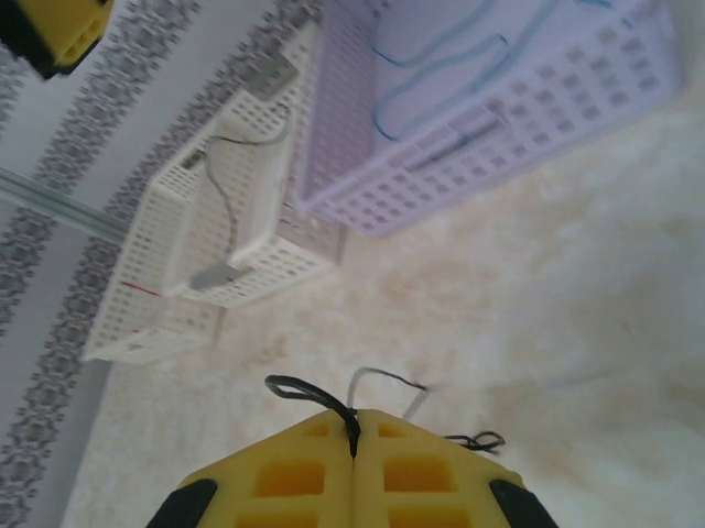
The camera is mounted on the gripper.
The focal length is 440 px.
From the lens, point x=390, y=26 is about 0.51 meters away.
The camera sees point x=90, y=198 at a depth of 0.88 meters.
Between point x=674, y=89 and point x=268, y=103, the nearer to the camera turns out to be point x=674, y=89.
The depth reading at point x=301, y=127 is 0.40 meters.
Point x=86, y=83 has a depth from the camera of 0.66 meters.
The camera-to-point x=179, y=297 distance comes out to 0.50 meters.
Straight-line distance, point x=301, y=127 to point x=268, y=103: 0.22 meters.
